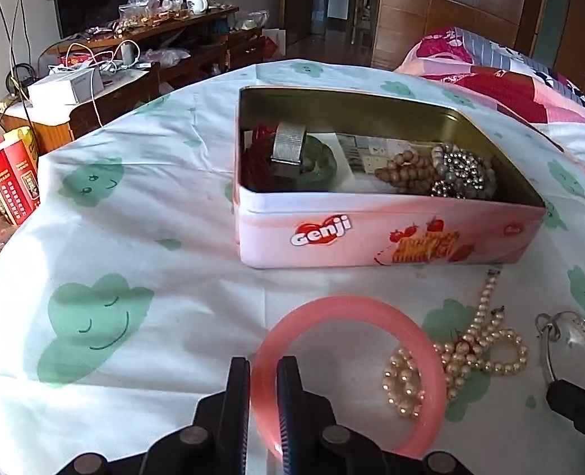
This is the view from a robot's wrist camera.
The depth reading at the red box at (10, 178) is 853 millimetres.
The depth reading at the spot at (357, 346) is 148 millimetres.
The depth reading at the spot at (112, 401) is 107 millimetres.
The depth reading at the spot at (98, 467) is 52 millimetres.
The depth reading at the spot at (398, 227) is 170 millimetres.
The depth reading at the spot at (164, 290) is 150 millimetres.
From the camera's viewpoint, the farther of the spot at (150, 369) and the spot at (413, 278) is the spot at (413, 278).
